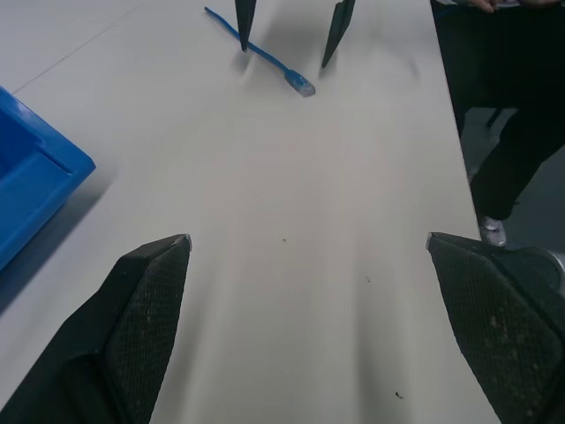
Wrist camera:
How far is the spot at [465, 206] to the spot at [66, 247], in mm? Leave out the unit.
233

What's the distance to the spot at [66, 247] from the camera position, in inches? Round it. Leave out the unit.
8

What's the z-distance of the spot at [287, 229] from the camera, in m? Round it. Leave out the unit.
0.20

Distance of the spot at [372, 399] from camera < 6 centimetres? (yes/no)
No

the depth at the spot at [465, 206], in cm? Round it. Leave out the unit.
21

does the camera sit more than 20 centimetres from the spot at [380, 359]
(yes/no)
No

